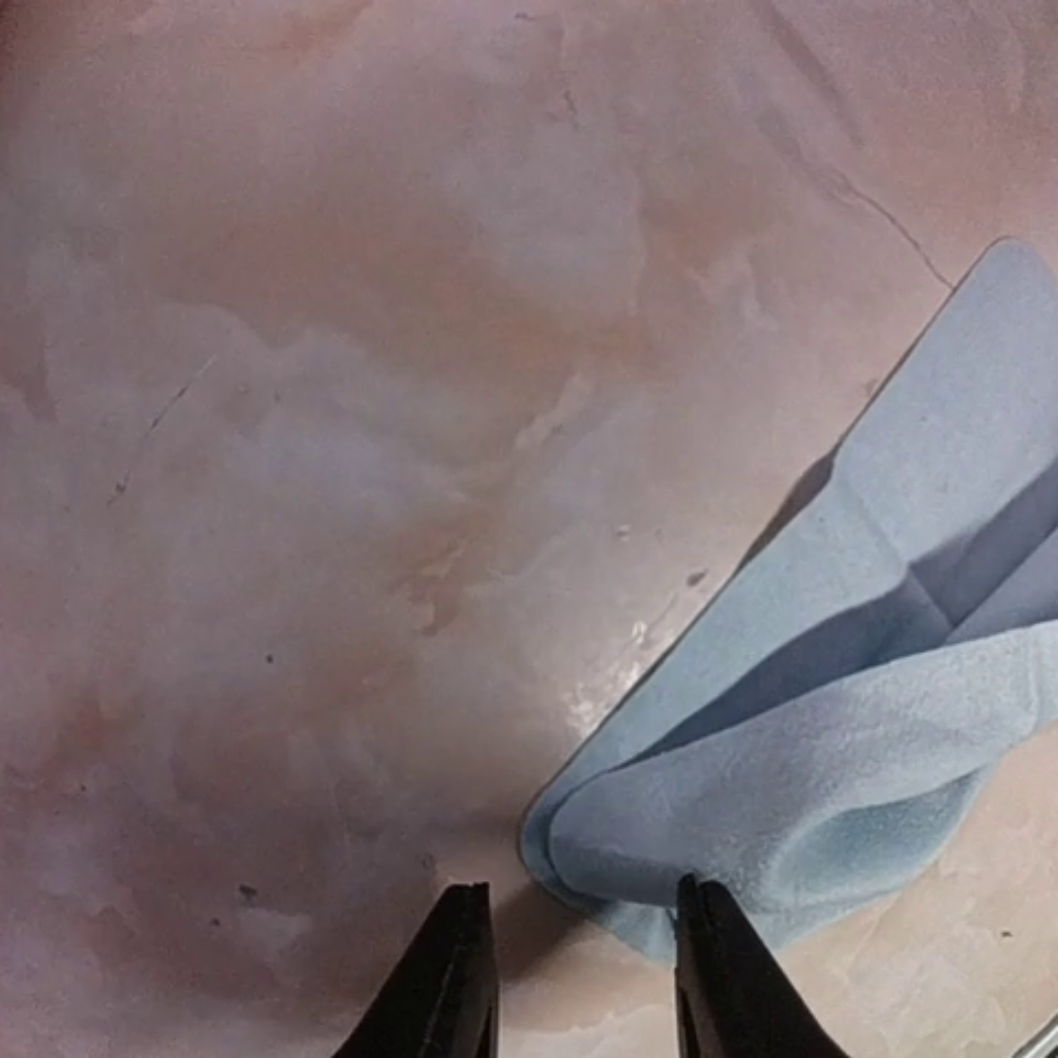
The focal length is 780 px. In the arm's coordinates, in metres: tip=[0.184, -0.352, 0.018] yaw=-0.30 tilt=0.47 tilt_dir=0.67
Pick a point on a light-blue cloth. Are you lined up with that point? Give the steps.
Light-blue cloth: at (1006, 541)
Going straight down, the gripper lands at: (568, 887)
Offset right in the image ≈ 0.080 m
Offset up in the image ≈ 0.046 m
Image right, in the arm's axes = (cos(yaw), sin(yaw)) = (cos(-0.30), sin(-0.30)) = (0.955, -0.296)
Image up, in the arm's axes = (-sin(yaw), cos(yaw)) = (0.296, 0.955)
Move = offset right × image right + offset up × image up = 0.080 × (0.955, -0.296) + 0.046 × (0.296, 0.955) = (0.090, 0.020) m
New position = tip + move = (0.184, -0.352) + (0.090, 0.020) = (0.274, -0.332) m
Distance to move = √(0.090² + 0.020²) = 0.092 m
Lined up (within 0.02 m)? 0.092 ≥ 0.02, so no
